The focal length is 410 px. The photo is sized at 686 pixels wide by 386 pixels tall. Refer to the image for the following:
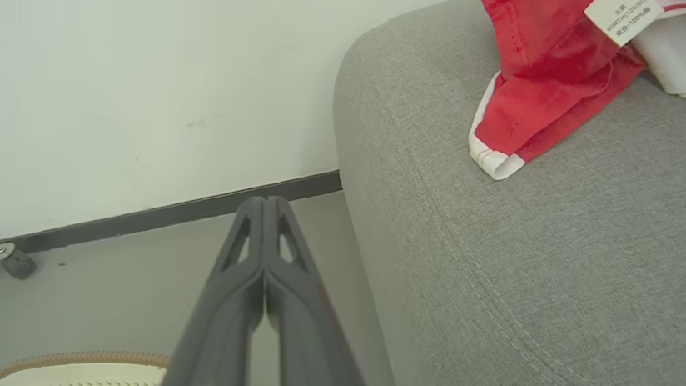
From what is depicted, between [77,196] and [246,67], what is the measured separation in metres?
0.43

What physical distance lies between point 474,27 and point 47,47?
1.937 feet

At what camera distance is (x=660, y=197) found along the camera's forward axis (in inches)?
9.54

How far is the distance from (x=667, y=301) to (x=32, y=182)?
0.88m

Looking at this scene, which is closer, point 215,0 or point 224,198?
point 215,0

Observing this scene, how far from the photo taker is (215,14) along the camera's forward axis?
570 mm

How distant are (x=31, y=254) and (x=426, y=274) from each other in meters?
0.88

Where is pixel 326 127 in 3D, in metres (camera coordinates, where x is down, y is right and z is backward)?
(-0.114, -0.029, -0.719)

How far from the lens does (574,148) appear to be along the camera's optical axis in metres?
0.28

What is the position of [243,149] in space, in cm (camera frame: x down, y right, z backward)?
(-7.9, -18.0, -72.1)

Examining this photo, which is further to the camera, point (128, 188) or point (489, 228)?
point (128, 188)

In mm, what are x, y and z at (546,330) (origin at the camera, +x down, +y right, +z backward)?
(70, 103, -219)

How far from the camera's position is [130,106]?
2.076 feet

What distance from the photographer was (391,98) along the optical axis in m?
0.40

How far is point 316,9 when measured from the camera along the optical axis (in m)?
0.59

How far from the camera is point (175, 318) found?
2.079 feet

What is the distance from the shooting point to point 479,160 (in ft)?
0.94

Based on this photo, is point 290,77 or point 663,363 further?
point 290,77

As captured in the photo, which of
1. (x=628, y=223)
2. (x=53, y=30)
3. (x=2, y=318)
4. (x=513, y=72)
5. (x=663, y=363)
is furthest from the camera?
(x=2, y=318)

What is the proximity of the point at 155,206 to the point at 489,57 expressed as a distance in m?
0.65

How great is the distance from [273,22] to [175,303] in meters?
0.48

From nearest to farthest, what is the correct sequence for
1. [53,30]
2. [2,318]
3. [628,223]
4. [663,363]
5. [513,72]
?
[663,363] → [628,223] → [513,72] → [53,30] → [2,318]

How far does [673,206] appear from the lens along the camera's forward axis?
237 mm
